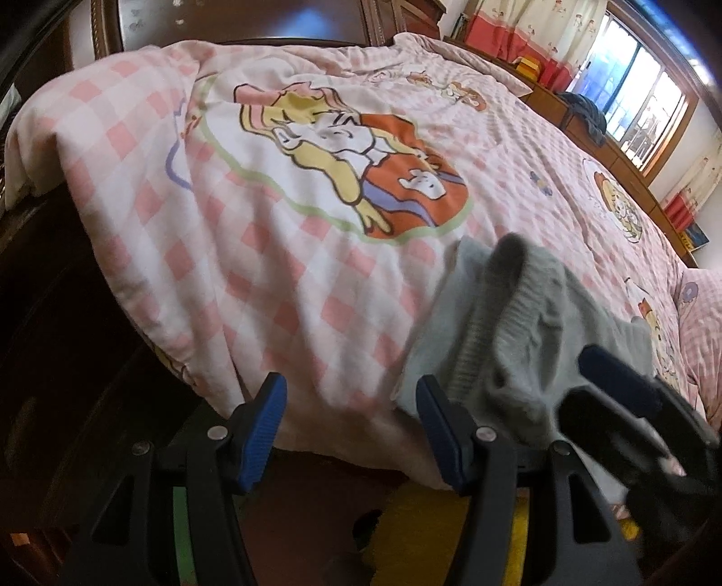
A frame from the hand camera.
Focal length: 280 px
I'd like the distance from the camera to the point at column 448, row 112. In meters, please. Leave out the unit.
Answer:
0.39
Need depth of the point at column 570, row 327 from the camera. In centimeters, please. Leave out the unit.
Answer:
15
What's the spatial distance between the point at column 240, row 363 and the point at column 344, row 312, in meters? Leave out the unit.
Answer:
0.08
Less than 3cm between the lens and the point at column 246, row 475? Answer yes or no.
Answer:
no
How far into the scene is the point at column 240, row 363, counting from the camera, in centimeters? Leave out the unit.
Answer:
17
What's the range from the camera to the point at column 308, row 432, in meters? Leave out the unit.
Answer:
0.19
